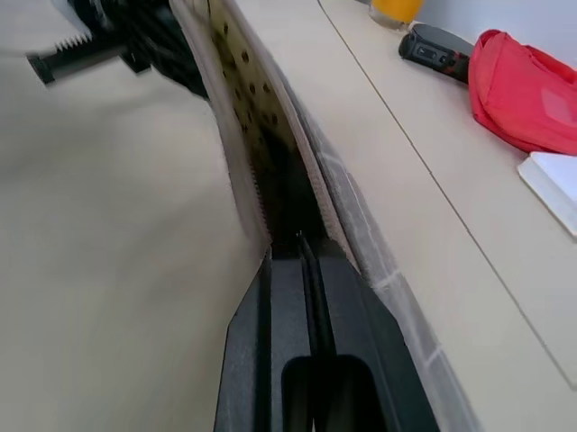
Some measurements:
Input: Looking at this photo, what's the depth of point (164,40)? Tell me briefly.
Output: 16.9cm from the camera.
Input: Ranking point (261,112) and point (280,250) by distance from the camera, which comes out farther? Tell me briefly.
Output: point (261,112)
Input: Would point (410,147) be farther from the viewpoint than point (402,58)? True or false?
Output: False
